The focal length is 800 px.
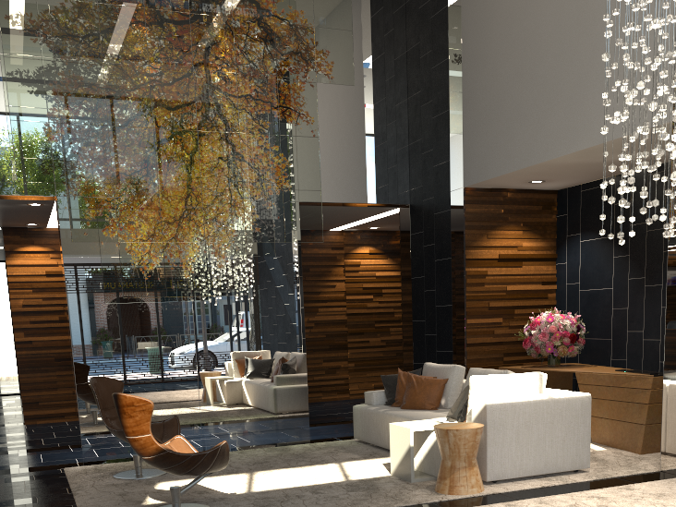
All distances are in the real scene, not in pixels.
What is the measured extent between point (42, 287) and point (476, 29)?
22.5ft

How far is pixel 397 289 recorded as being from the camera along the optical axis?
1397 cm

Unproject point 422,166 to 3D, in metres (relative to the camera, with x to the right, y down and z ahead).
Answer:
(1.06, -1.04, 10.60)

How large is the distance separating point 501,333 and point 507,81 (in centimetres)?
278

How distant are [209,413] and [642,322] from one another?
511 cm

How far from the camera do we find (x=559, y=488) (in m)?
5.97

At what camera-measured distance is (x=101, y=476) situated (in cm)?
719

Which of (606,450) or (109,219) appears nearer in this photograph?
(606,450)

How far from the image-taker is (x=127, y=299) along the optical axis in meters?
9.45

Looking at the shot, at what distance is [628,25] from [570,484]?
128 inches

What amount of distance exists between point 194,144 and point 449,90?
3.06 meters

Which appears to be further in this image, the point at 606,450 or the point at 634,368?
the point at 634,368

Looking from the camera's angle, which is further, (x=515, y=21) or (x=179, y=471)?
(x=515, y=21)

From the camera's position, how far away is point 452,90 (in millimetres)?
9948

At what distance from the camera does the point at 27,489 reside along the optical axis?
6.73 m

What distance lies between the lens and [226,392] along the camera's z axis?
32.1 ft

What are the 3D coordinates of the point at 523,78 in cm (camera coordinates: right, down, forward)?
(185, -167, 862)

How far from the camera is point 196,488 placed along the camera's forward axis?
21.1 feet

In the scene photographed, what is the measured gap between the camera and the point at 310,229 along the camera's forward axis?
937 centimetres

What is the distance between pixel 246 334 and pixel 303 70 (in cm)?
302

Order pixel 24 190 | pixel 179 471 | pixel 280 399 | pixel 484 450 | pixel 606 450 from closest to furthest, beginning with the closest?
pixel 179 471
pixel 484 450
pixel 606 450
pixel 24 190
pixel 280 399

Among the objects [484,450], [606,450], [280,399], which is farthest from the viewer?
[280,399]

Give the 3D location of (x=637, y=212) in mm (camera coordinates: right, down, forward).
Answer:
(3180, -416, 8785)
